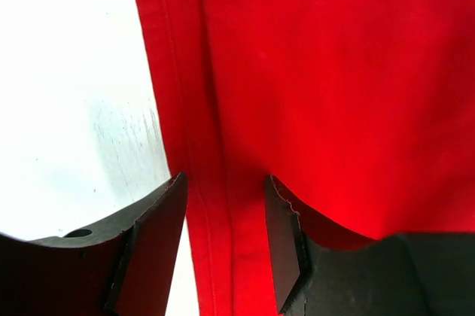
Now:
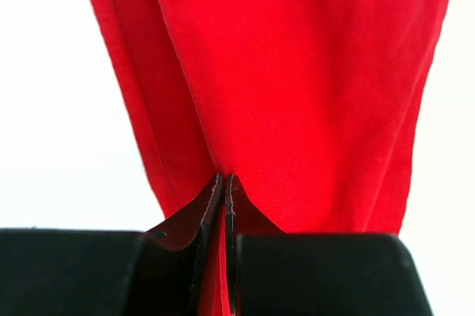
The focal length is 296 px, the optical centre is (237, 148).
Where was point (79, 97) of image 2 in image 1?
[96, 67]
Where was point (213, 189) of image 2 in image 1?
on the gripper
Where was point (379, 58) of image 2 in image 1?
out of view
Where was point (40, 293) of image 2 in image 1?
on the gripper
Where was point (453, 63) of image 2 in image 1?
out of view
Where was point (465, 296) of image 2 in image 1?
out of view
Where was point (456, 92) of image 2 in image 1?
out of view
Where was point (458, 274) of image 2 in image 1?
out of view
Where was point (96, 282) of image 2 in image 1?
on the gripper
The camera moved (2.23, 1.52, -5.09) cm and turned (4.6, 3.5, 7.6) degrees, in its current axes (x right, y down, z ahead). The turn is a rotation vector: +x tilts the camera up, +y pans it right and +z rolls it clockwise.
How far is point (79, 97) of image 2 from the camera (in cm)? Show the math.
Match in image 1: (96, 67)
Lens distortion: small
Corrected for the turn = (96, 67) rotated by (-4.6, -3.5, -7.6) degrees = (68, 111)
Parallax in y = 111 - 97 = 14 px
Pixels from centre = 111 - 148 = -37 px
Depth = (focal length × move down - pixels from centre × move ahead) / parallax = (296 × 1.52 - (-37) × (-5.09)) / 14 = (449.92 - 188.33) / 14 = 261.59 / 14 = 18.7 cm
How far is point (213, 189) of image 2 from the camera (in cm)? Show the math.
Match in image 1: it moves with the camera, so can't triangulate
Depth by eye ≈ 12.0 cm
